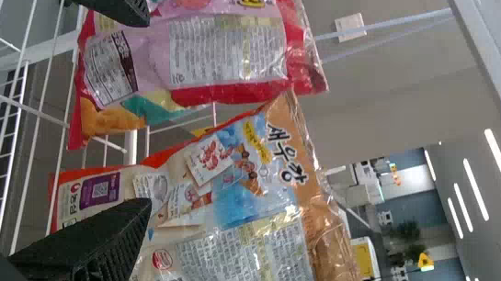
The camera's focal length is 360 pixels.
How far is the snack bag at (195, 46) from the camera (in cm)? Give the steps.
True span ≈ 20.7 cm
Endpoints: (76, 74), (307, 21)
Apparent span = √((307 - 76)² + (74 - 21)²) = 237 px
Depth = focal length · true span / apparent span = 360 · 20.7 / 237 = 31.4 cm
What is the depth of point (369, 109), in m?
1.501
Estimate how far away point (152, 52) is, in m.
0.306
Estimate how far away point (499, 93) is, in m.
0.278
